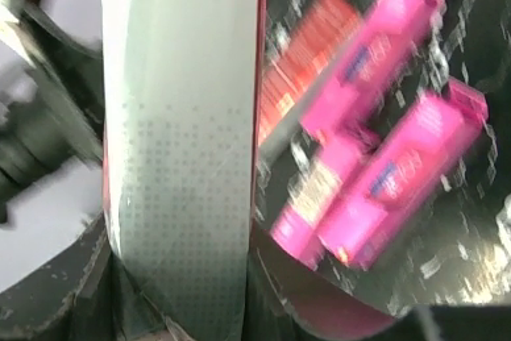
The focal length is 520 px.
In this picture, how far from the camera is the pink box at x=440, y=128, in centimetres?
The pink box at x=440, y=128 sits about 41.4 cm away.
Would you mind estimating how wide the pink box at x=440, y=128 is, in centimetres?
5.7 cm wide.
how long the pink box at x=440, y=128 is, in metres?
That's around 0.179 m.
